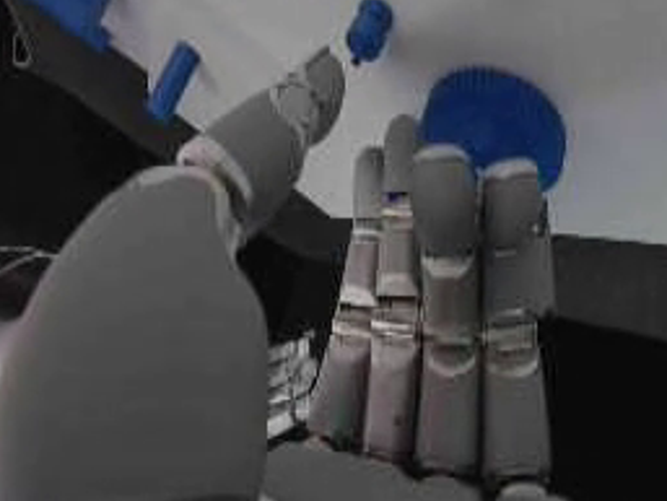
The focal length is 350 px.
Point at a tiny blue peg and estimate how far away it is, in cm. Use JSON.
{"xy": [367, 24], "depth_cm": 11.1}
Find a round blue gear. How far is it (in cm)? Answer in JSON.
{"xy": [491, 112], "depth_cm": 10.8}
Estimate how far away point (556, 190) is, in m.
0.137
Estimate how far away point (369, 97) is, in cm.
16.5
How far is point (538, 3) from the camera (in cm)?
7.8
